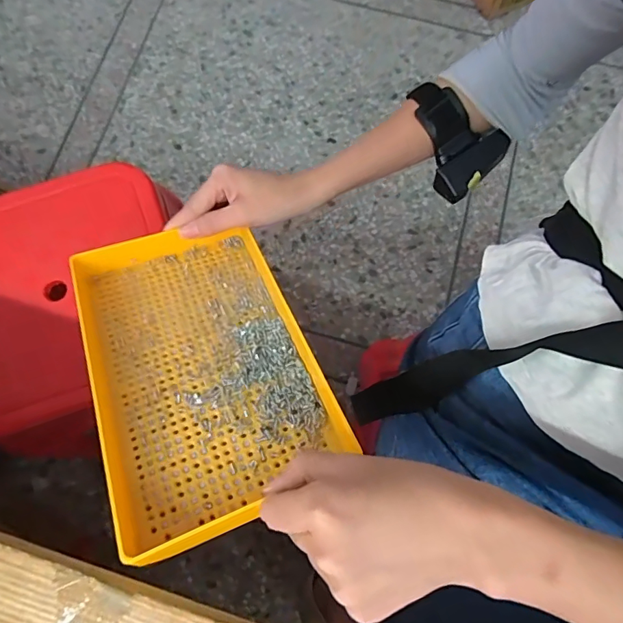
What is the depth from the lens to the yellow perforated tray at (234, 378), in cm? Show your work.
Opposite edges: (166, 231), (243, 525)
Physical size across the view: about 22.6 cm
Size in pixels = sqrt((243 - 166)^2 + (525 - 231)^2) = 304 px
Focal length: about 460 px
Depth = focal length * physical size / size in pixels = 460 * 22.6 / 304 = 34.2 cm
